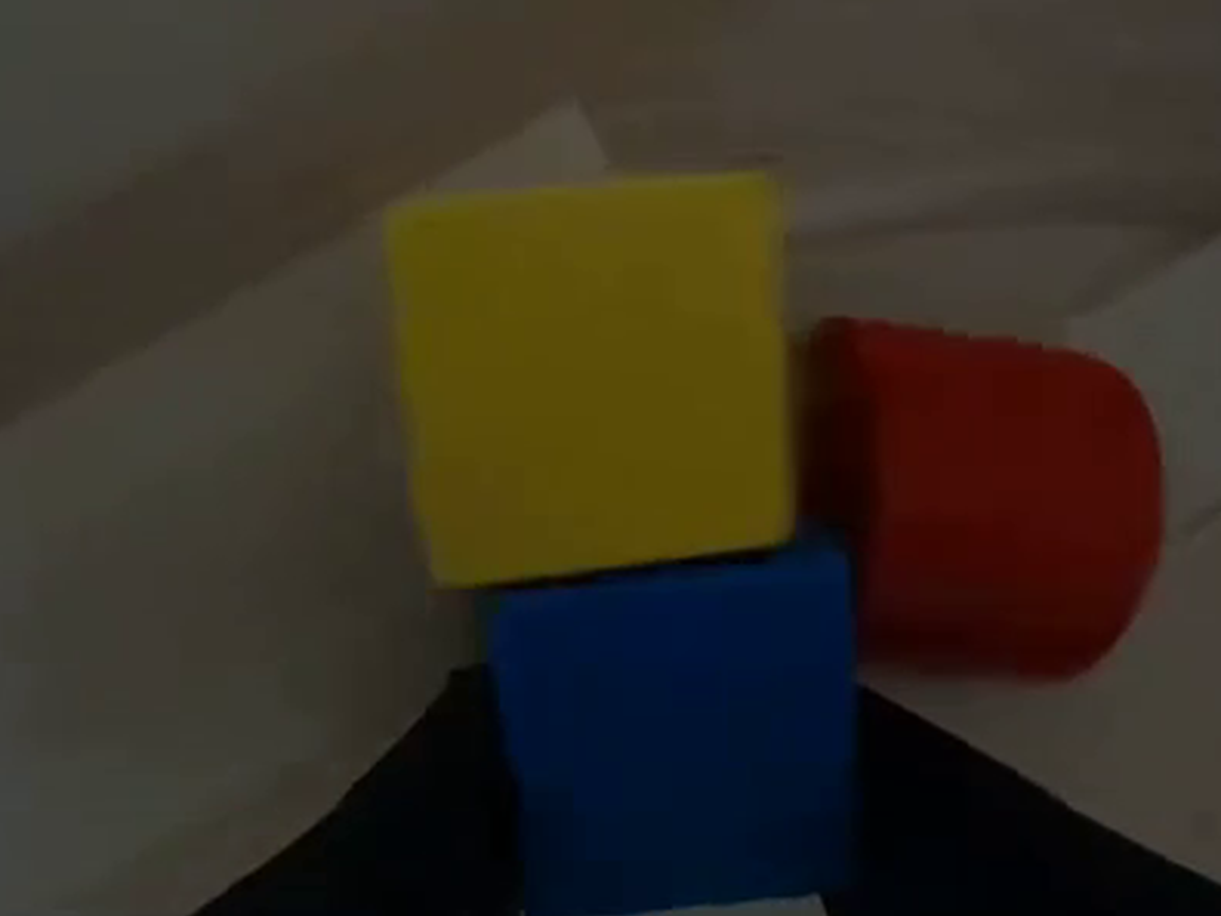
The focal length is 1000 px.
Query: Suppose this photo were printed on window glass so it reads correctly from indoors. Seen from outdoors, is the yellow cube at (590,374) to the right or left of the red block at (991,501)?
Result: Right.
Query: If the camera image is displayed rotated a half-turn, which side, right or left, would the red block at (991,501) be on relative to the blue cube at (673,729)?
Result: Left.
